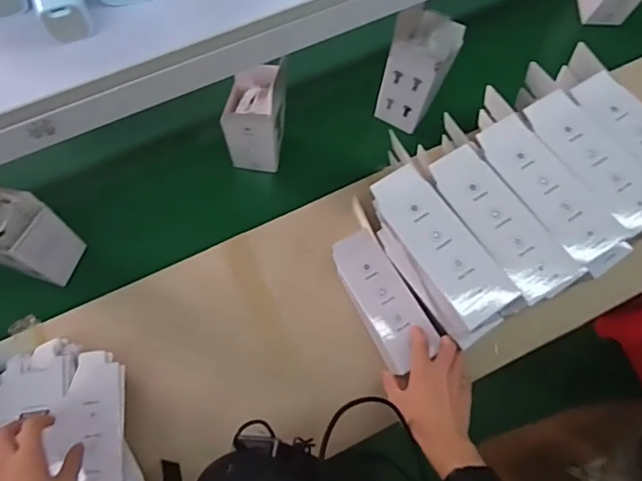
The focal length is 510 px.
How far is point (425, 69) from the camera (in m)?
0.743
